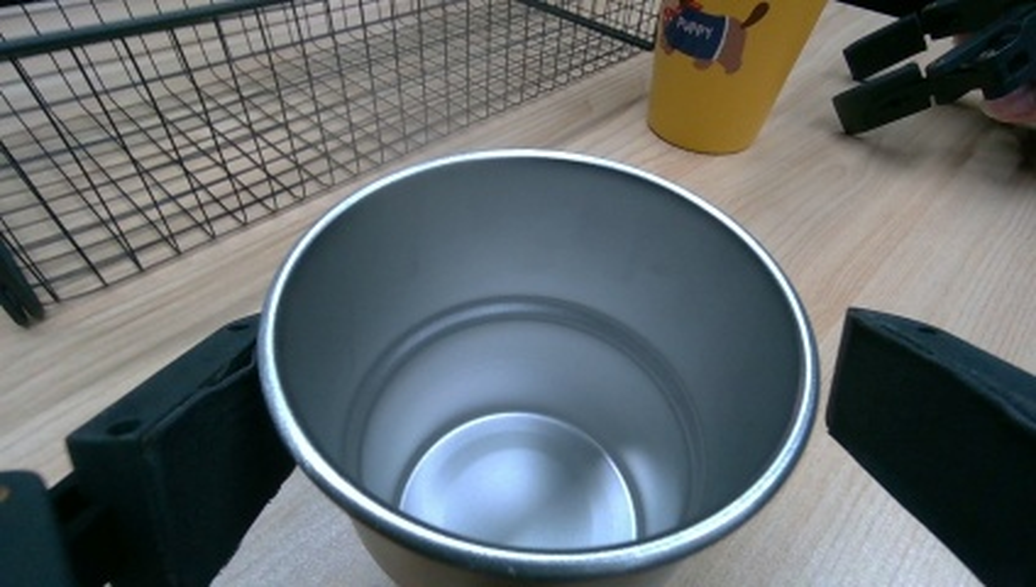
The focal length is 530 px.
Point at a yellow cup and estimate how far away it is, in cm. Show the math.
Position in the image: (729, 47)
Endpoints: (653, 65), (784, 78)
Apparent size = √((784 − 653)² + (78 − 65)²) = 132 px
Physical size ≈ 6.0 cm
Distance = focal length × physical size ÷ apparent size = 530 × 6.0 ÷ 132 = 24.1 cm
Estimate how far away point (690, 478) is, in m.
0.108
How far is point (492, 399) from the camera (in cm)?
13.9
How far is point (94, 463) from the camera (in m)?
0.054
